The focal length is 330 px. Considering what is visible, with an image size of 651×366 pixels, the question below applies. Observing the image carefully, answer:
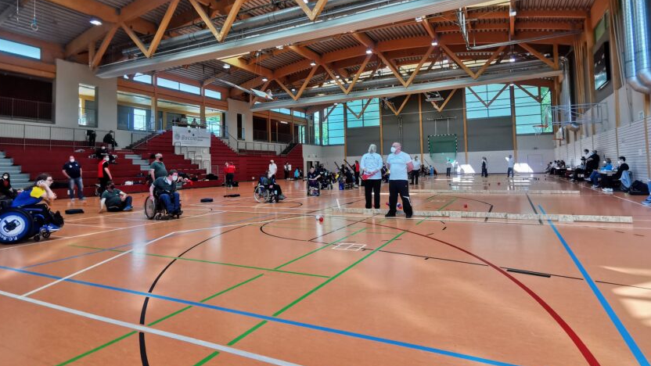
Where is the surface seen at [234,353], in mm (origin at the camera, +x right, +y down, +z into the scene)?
(-529, 997, 1910)

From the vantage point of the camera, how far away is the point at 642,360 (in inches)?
68.5

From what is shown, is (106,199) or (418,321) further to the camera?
(106,199)

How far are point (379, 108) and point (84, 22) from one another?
26.8 m

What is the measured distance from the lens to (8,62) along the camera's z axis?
57.5 feet

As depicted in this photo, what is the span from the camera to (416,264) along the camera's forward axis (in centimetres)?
369

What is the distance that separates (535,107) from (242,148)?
27.6m

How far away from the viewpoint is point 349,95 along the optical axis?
25938 millimetres

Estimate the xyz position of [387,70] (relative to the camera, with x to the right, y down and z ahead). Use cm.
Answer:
(588, -1055, 3138)

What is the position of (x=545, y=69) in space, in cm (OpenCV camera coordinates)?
(1457, -745, 2193)

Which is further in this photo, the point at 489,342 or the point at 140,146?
the point at 140,146

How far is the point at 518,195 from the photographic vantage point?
38.3 feet

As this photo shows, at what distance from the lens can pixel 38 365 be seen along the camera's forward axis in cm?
185

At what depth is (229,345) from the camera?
2011mm

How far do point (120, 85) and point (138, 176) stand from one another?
7590mm

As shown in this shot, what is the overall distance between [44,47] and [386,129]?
28.9 meters

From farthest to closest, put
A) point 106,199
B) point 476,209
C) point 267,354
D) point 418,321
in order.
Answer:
point 106,199, point 476,209, point 418,321, point 267,354

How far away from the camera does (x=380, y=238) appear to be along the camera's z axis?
5167 mm

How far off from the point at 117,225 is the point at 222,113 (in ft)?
81.1

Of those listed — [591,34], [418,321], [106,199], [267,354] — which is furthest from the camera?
[591,34]

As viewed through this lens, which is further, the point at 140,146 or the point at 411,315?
the point at 140,146

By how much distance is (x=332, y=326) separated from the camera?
2237 mm

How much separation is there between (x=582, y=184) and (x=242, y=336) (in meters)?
19.8
